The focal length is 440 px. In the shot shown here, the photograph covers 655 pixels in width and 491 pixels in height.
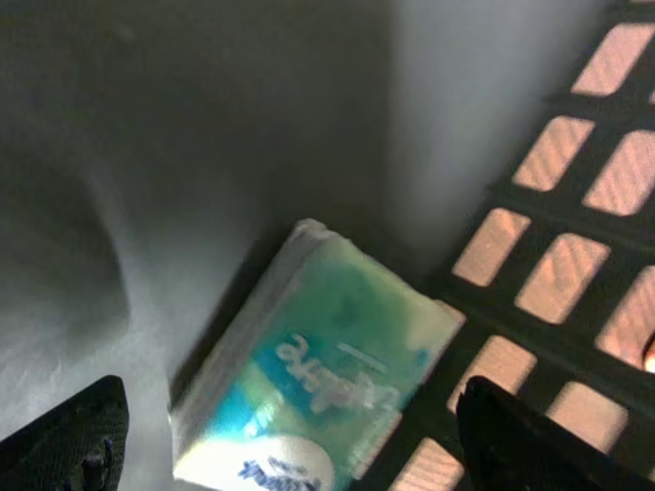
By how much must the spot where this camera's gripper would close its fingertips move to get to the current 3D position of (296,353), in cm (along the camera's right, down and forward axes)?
(0.1, -0.6, 1.8)

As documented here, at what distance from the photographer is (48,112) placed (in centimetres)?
9.2

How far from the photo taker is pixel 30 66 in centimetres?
8.8

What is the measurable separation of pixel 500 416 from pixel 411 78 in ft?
0.34

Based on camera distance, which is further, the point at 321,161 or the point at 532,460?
the point at 321,161

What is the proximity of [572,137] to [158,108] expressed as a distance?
0.13 metres

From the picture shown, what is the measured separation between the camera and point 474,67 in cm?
15.2

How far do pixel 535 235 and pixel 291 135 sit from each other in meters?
0.08

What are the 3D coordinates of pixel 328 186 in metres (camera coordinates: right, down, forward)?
(0.000, -0.018, 0.137)

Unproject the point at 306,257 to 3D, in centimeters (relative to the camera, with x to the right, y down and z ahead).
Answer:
(-0.6, 0.3, 11.7)

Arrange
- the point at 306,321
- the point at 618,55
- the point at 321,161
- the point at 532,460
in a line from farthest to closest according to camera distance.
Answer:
the point at 618,55 > the point at 321,161 > the point at 306,321 > the point at 532,460

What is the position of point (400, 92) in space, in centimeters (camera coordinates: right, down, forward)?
(2.2, -4.8, 14.0)

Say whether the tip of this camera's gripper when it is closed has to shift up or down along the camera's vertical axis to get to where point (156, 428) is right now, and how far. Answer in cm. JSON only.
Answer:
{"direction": "down", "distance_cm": 2.2}

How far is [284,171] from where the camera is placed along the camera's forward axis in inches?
5.02

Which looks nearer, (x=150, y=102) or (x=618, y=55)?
(x=150, y=102)

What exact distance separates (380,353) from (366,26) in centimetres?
9.2

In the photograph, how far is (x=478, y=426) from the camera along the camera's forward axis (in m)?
0.08

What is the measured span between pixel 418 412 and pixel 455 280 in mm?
46

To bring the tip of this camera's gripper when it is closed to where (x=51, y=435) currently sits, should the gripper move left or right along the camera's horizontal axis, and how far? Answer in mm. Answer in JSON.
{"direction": "left", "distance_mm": 35}

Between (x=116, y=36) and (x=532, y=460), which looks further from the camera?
(x=116, y=36)

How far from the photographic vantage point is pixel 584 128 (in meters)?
0.15

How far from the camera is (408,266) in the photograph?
0.16m

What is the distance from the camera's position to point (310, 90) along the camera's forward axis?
125 millimetres

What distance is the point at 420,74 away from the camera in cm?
14.2

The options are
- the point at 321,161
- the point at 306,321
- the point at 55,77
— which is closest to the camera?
the point at 55,77

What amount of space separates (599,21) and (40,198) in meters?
0.19

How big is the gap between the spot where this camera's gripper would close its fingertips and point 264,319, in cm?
2.6
